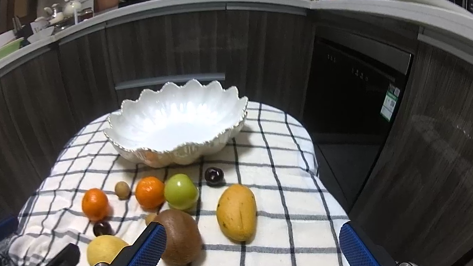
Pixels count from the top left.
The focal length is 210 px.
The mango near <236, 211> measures 2.0 inches across.
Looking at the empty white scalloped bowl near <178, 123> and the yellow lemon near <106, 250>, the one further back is the empty white scalloped bowl.
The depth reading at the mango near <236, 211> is 9.6 inches.
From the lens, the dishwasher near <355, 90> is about 22.3 inches away.
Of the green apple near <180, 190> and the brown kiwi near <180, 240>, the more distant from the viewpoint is the green apple.
